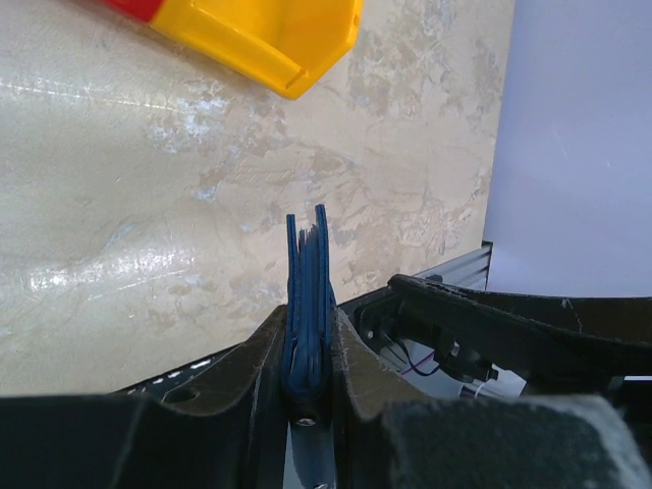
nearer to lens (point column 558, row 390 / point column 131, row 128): point column 558, row 390
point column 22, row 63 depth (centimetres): 21.5
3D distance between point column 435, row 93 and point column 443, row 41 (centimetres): 6.5
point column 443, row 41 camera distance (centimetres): 50.8
